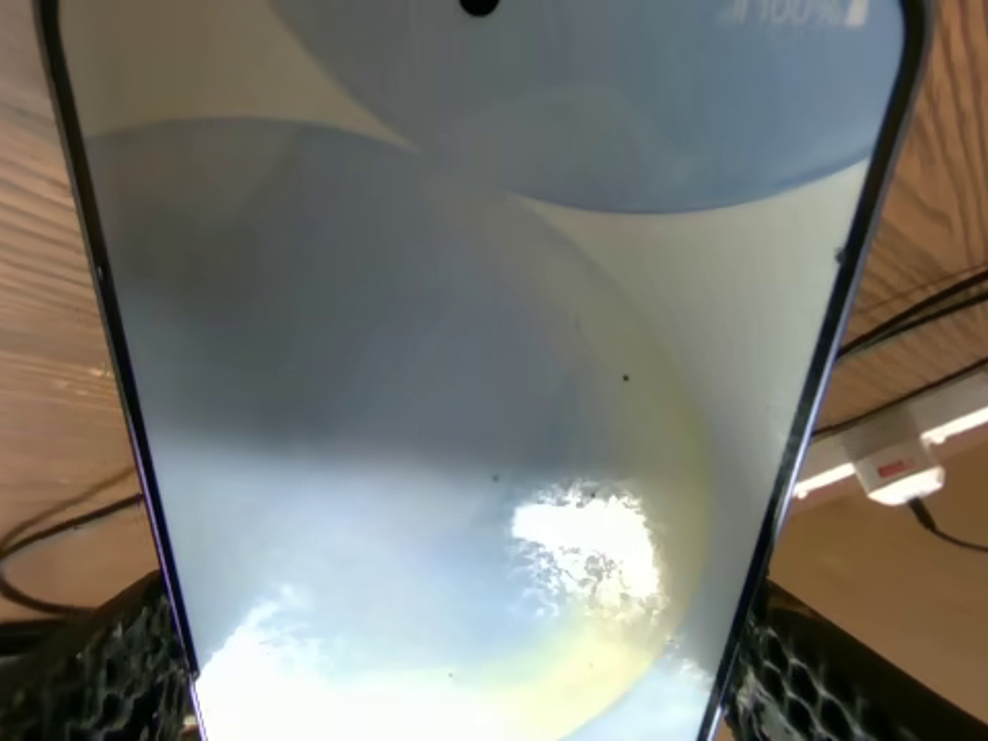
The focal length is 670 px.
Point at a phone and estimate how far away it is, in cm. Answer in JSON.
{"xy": [476, 223], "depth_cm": 6.3}
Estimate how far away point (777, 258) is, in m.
0.06
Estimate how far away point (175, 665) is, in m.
0.09
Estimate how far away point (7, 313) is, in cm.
16.1
